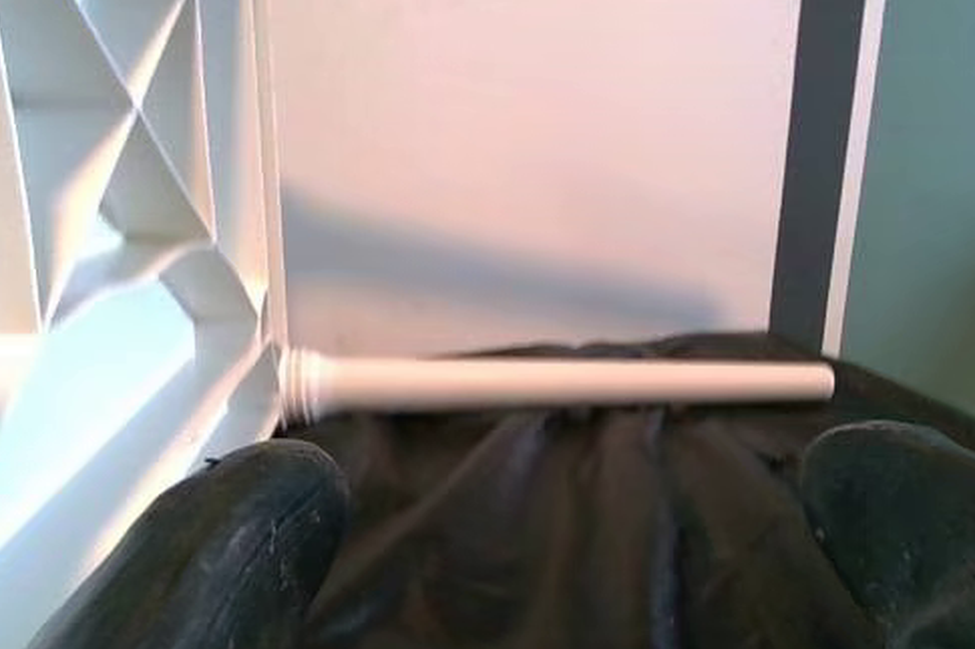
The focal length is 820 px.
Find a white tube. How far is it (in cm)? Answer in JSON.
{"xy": [555, 384], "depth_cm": 50.2}
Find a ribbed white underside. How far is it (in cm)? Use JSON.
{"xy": [91, 139], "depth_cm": 24.5}
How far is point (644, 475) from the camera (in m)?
0.436
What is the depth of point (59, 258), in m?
0.213
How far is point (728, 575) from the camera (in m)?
0.343
